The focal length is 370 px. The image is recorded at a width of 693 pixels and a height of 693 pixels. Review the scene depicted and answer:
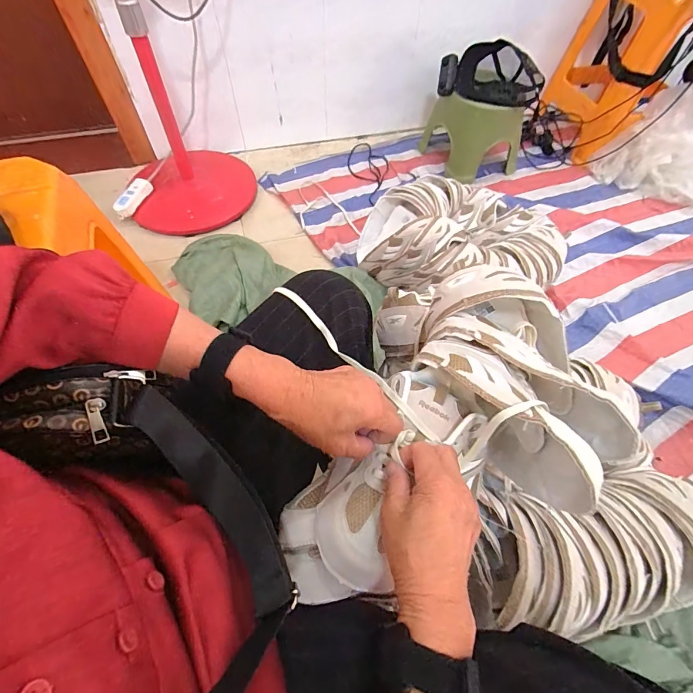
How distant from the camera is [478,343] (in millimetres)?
415

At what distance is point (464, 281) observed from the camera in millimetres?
475

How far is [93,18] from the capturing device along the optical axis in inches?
44.06

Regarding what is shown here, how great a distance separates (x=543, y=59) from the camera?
1.426m

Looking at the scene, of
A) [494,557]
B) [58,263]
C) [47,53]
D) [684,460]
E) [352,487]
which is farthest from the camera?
[47,53]

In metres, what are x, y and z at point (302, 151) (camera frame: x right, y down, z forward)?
(-0.175, -0.780, 1.495)

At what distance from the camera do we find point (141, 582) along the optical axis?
232 millimetres

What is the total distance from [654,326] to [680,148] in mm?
689

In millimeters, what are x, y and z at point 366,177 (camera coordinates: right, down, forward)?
(70, -604, 1330)

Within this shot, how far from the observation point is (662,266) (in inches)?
42.59

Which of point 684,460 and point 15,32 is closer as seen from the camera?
point 684,460

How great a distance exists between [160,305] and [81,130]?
1805 mm

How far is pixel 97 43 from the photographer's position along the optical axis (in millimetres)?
1182

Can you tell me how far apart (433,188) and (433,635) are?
39.48 inches

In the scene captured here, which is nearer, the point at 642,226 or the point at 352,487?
the point at 352,487

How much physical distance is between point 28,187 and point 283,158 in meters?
1.137

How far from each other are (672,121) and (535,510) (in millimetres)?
1361

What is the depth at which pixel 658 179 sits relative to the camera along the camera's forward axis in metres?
1.253

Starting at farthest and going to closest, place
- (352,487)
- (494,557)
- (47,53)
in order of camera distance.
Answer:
(47,53) > (494,557) > (352,487)

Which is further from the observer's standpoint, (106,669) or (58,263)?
(58,263)

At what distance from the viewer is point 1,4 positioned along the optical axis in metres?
1.166

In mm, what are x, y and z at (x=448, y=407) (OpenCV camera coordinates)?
(109, 65, 398)

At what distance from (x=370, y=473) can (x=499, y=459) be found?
0.174m
